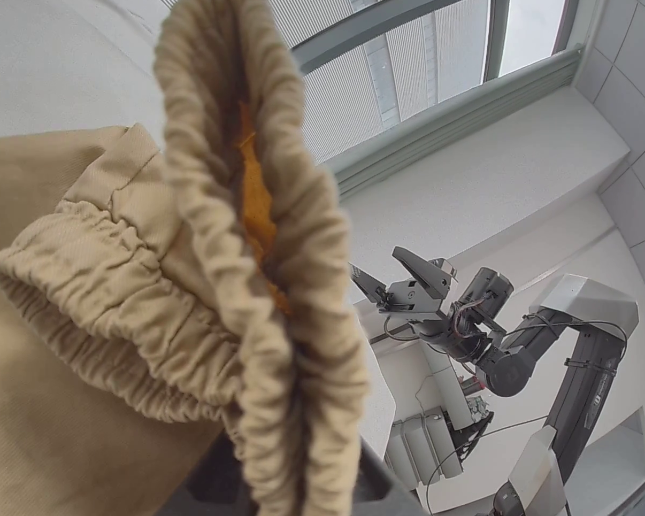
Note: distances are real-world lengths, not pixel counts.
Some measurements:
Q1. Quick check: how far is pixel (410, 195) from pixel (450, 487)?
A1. Looks like 261.2 cm.

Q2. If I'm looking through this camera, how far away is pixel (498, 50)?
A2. Around 152.4 cm.

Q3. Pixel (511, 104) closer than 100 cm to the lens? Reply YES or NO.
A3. NO

